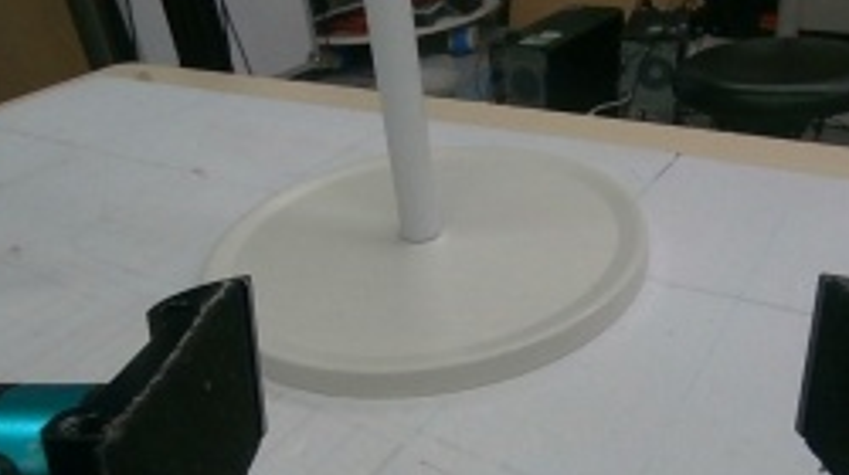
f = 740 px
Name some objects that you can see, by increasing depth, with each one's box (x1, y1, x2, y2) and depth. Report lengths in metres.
1. white round base stand: [207, 149, 649, 397], 0.319 m
2. black computer tower: [499, 7, 625, 112], 1.706 m
3. black computer tower: [618, 7, 689, 122], 1.730 m

